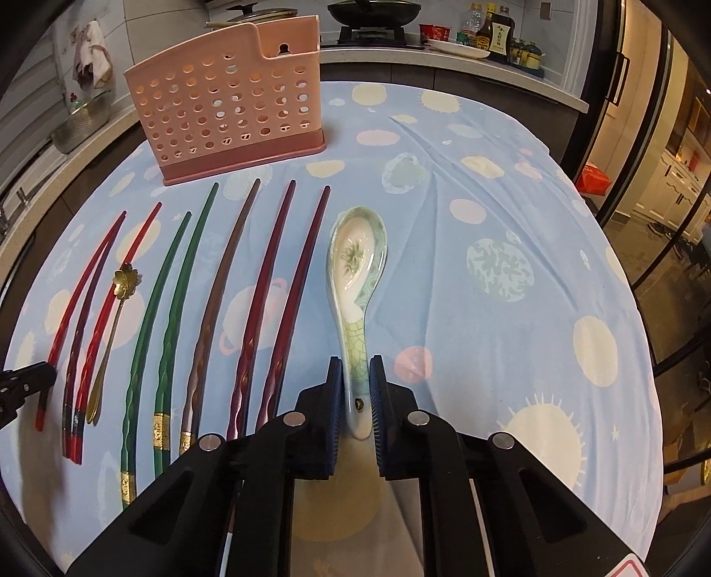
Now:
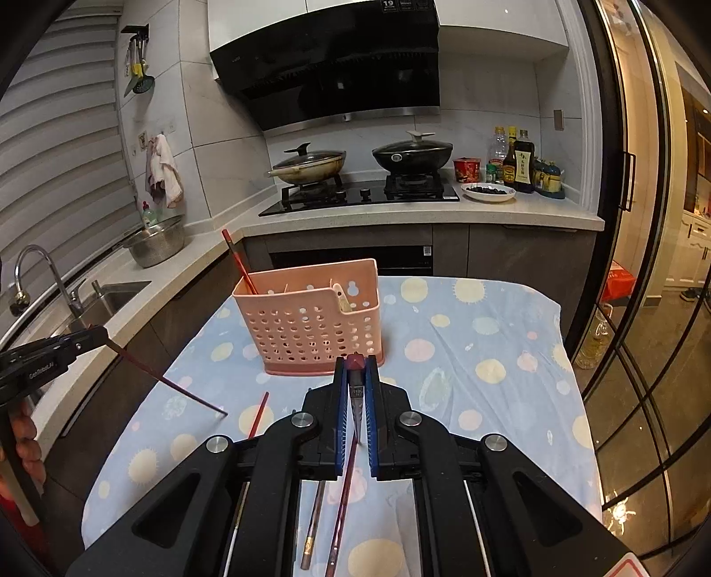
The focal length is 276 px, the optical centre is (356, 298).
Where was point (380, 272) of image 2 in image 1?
hidden
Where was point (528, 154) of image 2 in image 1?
[506, 28]
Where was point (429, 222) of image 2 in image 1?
[388, 63]
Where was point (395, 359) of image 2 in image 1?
[342, 144]
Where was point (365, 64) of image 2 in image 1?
out of view
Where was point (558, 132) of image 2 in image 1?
[544, 21]
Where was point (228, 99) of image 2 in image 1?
out of view
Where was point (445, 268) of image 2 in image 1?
hidden
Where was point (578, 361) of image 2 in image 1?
hidden
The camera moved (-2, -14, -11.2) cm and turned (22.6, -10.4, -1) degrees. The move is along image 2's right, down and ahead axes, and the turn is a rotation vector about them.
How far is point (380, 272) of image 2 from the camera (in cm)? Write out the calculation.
In image 1: hidden, so can't triangulate
Depth by eye ≈ 95.8 cm
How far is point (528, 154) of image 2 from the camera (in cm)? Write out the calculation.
In image 1: (506, 28)
Lens distortion: too large to triangulate
Depth by eye ≈ 82.4 cm
